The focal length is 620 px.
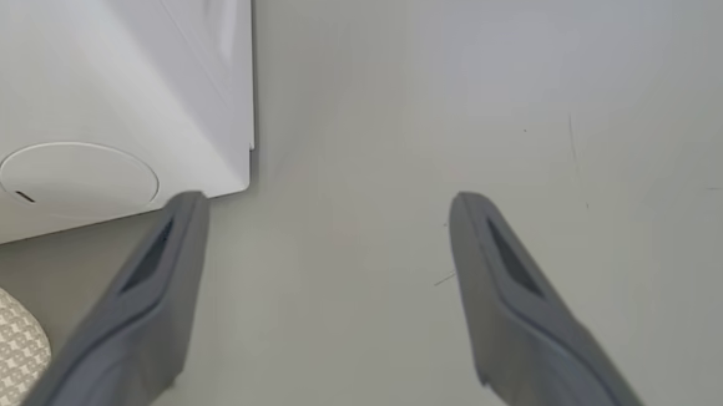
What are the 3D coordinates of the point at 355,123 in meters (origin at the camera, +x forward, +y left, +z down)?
(0.475, 0.004, -0.062)

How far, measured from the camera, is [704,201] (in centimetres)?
38.5

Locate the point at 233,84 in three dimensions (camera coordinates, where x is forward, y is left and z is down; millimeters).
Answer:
(454, 97, -91)

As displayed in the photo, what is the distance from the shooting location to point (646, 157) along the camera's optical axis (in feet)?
1.333

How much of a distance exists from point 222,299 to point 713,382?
0.294 m

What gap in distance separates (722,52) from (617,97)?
0.252ft

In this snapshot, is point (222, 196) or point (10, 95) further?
point (222, 196)

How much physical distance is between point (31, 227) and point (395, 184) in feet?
0.946

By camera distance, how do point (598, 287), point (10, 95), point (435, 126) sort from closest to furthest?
point (10, 95) → point (598, 287) → point (435, 126)

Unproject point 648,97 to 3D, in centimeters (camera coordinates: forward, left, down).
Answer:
(42.3, -19.4, -7.2)

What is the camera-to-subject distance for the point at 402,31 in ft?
1.654

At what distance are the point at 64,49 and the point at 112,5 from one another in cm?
3.6

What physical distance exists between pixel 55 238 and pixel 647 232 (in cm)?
44.1

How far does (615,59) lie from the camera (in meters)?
0.443

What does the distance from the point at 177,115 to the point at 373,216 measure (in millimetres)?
154

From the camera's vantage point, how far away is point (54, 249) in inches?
19.50

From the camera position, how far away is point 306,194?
45.9cm

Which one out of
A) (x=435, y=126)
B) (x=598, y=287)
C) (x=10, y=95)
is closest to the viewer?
(x=10, y=95)

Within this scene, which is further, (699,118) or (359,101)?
(359,101)

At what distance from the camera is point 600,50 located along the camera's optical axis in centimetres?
44.8

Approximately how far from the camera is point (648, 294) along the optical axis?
371mm

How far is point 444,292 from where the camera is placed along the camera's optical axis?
40.1 cm

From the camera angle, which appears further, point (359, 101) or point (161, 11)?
point (359, 101)
